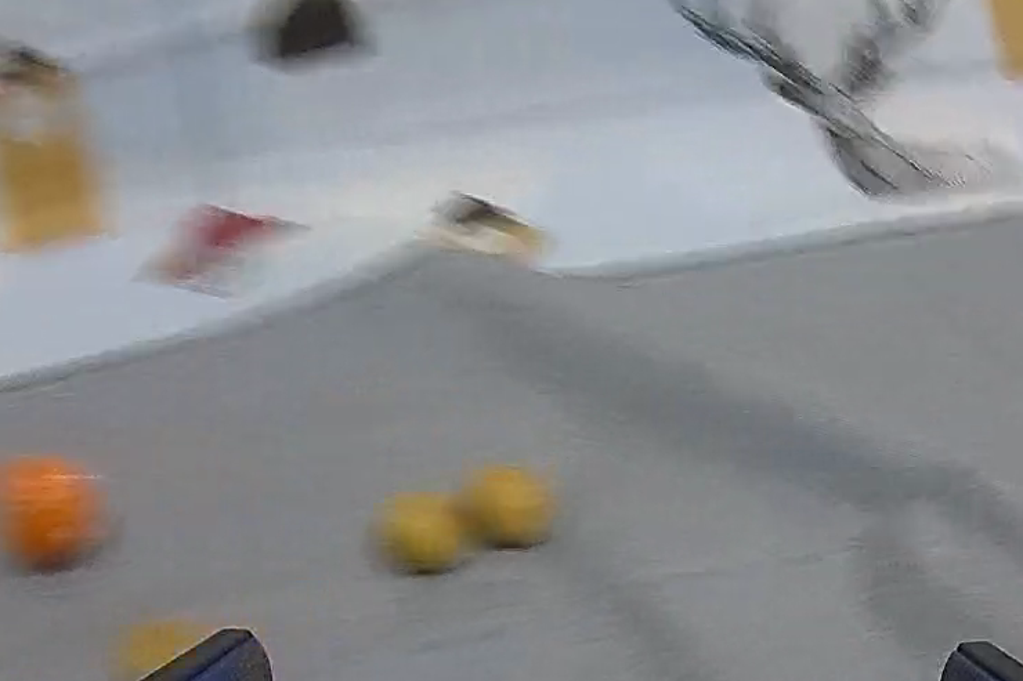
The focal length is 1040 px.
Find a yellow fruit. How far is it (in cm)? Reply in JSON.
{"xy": [505, 507], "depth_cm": 33.2}
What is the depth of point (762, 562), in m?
0.321
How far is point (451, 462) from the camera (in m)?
0.367
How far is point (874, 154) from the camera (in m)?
0.575
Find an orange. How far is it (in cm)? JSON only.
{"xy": [44, 500], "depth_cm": 31.6}
